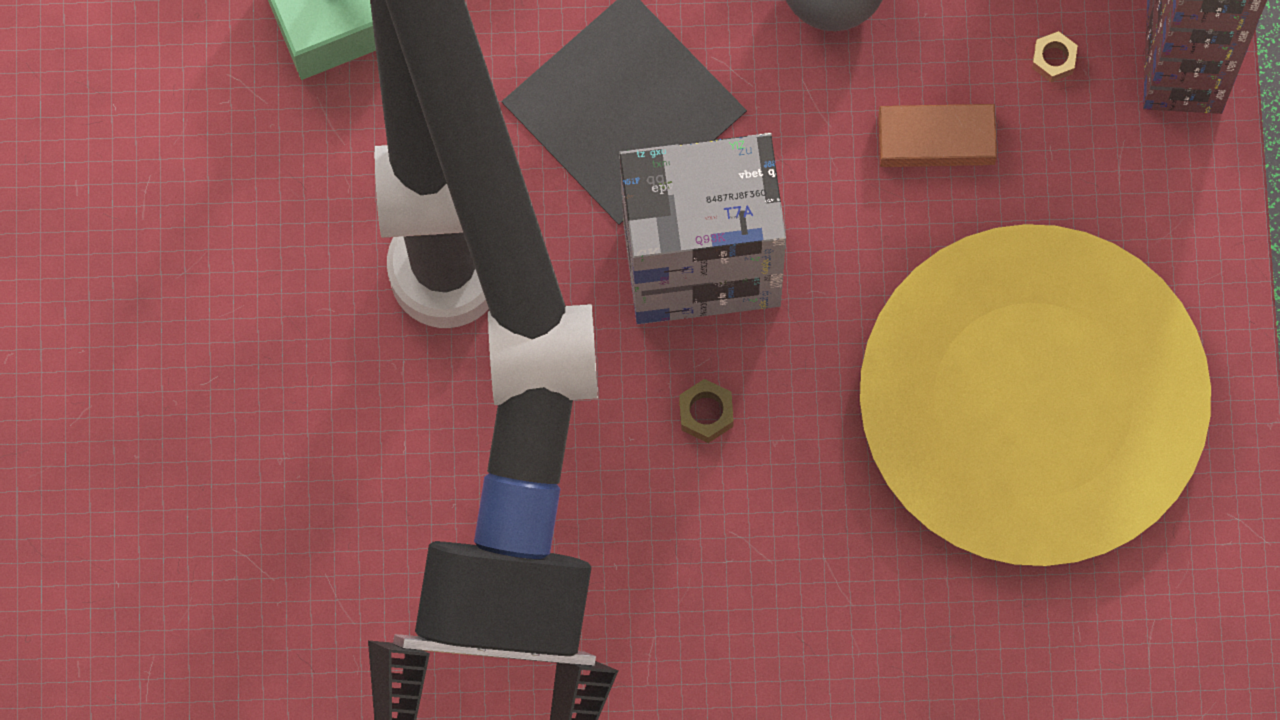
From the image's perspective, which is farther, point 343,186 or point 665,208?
point 343,186

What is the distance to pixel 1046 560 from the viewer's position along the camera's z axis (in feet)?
8.870

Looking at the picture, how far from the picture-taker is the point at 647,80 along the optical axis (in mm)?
2797

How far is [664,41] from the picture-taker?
2.803 metres

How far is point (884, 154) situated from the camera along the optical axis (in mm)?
2767

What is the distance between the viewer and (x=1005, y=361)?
2750 millimetres

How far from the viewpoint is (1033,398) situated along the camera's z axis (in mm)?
2744

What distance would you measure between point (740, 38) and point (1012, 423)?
0.300 m

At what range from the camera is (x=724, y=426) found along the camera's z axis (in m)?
2.729

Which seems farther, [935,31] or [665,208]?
[935,31]

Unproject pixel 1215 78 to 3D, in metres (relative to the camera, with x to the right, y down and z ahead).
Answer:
(0.352, -0.172, 2.720)

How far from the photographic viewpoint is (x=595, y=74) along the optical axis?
9.181 ft

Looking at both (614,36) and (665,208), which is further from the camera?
(614,36)

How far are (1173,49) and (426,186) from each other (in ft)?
1.529

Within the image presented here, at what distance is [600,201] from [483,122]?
1.137 ft

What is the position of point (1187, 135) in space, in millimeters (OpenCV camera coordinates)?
(343, -141, 2787)

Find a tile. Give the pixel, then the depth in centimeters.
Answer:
(620,99), 279.4 centimeters

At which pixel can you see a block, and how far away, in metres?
(937, 135), 2.769 metres

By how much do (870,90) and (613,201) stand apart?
0.580 feet
